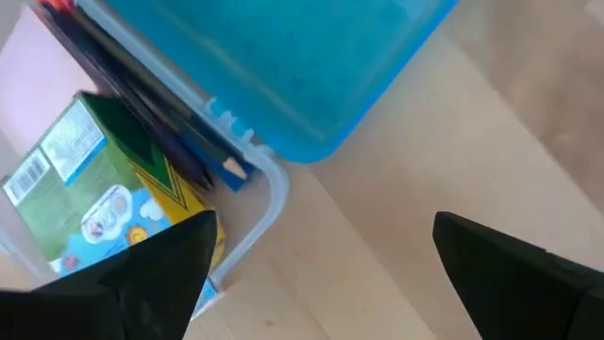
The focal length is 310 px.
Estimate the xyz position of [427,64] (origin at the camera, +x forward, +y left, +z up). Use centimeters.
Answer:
(14.4, -6.1, 5.1)

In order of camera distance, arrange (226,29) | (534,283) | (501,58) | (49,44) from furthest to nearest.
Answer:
(49,44) → (226,29) → (501,58) → (534,283)

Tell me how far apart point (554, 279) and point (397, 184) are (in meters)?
0.090

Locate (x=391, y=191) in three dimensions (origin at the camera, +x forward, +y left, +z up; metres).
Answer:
(0.151, -0.045, -0.010)

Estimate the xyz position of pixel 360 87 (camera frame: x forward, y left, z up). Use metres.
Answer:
(0.147, -0.029, 0.040)

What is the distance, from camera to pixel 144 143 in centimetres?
15.7

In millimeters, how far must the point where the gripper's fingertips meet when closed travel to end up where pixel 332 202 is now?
50

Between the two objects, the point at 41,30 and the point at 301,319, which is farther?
the point at 41,30

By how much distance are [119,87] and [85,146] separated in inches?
1.67

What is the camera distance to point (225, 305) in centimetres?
17.6

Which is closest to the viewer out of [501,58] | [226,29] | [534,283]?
[534,283]

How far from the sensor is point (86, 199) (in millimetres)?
143

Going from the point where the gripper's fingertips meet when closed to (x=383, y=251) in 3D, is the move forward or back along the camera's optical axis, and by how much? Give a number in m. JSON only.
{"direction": "forward", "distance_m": 0.045}

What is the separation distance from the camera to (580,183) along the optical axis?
0.434 ft

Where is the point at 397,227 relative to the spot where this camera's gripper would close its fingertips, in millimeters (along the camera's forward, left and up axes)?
(42, -38, -10)

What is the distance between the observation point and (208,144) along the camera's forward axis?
0.521ft

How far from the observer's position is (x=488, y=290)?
82mm

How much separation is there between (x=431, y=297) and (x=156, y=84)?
181 millimetres

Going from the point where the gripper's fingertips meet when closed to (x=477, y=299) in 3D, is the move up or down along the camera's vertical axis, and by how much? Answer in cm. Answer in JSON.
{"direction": "down", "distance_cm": 1.9}

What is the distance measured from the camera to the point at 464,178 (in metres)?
0.143

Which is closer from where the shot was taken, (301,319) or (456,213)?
(456,213)

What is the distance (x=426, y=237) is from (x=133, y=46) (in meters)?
0.177

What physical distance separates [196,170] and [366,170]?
3.55 inches

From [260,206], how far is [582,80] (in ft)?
0.525

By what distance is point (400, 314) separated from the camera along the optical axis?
153 millimetres

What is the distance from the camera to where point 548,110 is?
134 millimetres

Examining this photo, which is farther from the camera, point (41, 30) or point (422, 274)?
point (41, 30)
